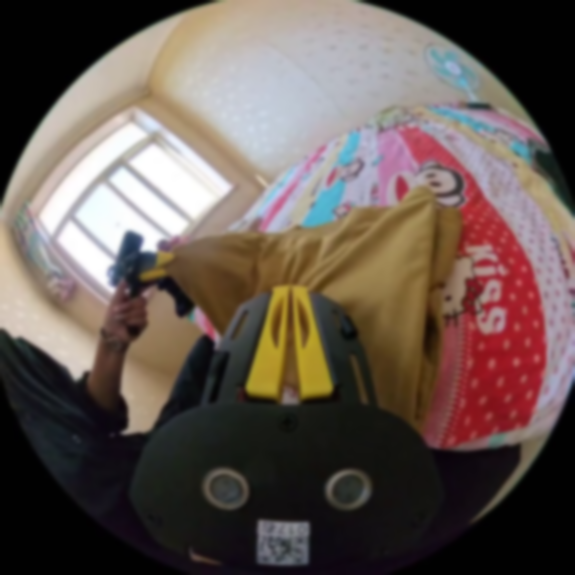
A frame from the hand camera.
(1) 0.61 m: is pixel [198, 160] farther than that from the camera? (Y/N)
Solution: Y
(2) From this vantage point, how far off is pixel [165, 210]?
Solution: Approx. 1.40 m
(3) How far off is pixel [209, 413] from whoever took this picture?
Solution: Approx. 0.04 m
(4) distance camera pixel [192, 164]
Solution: Approx. 1.47 m
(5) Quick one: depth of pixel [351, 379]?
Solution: Approx. 0.06 m
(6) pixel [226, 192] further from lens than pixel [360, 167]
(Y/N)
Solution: Y
